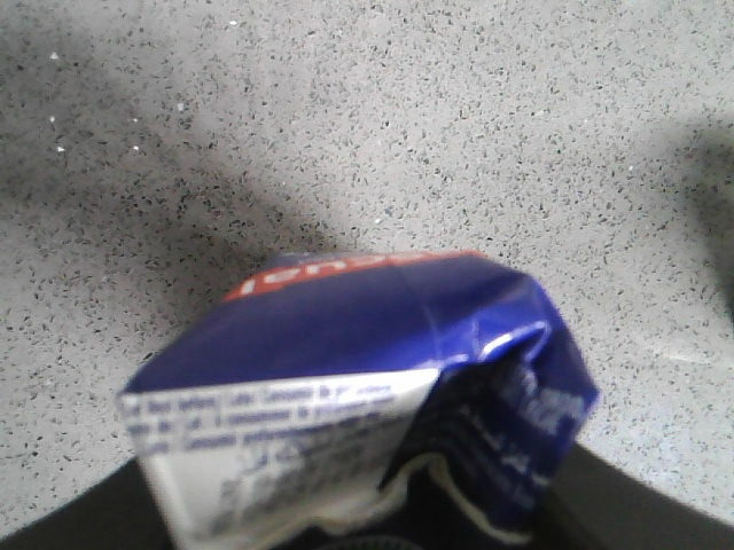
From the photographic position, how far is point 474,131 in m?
0.298

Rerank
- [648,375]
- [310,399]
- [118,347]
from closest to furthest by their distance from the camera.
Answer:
[310,399]
[118,347]
[648,375]

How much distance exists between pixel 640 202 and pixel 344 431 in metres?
0.288

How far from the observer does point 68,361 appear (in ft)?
0.860

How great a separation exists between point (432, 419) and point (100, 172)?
0.245 meters

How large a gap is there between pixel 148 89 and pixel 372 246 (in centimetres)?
13.3

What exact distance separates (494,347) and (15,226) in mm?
264

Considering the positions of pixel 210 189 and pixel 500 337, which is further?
pixel 210 189

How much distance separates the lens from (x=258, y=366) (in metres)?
0.064

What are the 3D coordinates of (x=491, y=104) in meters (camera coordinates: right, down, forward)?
(0.066, -0.077, 0.301)

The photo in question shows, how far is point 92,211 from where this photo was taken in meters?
0.268

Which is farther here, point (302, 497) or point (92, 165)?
point (92, 165)

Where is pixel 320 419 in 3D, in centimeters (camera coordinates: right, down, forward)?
(-0.5, 2.0, 6.6)

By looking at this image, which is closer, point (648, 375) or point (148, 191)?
point (148, 191)

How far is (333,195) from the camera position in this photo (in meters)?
0.285

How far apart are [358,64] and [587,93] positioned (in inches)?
4.96

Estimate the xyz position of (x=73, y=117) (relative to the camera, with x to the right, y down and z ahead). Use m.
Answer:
(-0.140, -0.063, 0.270)

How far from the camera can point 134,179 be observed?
272 mm

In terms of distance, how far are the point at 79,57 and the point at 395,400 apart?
0.891 feet

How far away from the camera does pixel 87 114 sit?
0.271 m

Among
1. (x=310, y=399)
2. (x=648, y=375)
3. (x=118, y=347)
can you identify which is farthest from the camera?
(x=648, y=375)

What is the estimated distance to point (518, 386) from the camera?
0.071 m

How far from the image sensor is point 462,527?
3.09 inches
